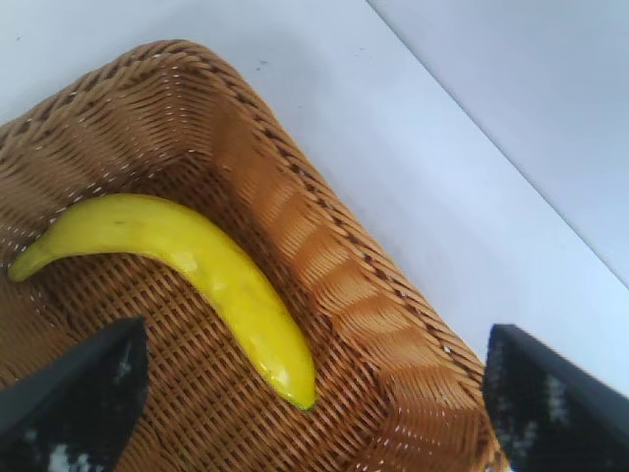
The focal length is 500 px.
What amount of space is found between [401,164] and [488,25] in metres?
0.106

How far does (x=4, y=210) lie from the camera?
25.6cm

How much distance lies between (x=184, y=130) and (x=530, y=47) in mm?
221

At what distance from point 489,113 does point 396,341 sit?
194mm

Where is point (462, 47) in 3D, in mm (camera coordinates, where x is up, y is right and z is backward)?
(125, 102, -359)

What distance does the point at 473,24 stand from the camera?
34.2 centimetres

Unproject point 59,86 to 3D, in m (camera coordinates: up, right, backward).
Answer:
(0.087, -0.161, -0.317)

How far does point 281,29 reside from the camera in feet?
1.176

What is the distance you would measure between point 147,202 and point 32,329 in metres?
0.095

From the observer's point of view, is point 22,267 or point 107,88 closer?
point 107,88

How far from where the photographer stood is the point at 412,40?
0.382m

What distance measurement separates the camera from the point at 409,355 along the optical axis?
0.276 metres

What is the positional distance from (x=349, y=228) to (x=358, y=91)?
5.80 inches

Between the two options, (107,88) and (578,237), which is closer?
(107,88)

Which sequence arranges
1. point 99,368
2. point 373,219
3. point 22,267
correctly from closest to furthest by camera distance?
point 99,368 < point 22,267 < point 373,219

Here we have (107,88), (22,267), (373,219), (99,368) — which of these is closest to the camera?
(99,368)

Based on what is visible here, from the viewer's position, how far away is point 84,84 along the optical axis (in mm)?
238

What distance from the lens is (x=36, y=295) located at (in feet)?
0.950

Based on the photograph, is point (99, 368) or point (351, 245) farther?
point (351, 245)

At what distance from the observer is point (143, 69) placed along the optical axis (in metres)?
0.248

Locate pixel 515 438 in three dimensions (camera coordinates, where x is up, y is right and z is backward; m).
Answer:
(-0.045, 0.042, -0.107)

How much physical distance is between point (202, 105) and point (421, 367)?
18.6 cm

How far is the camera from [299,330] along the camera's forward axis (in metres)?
0.297
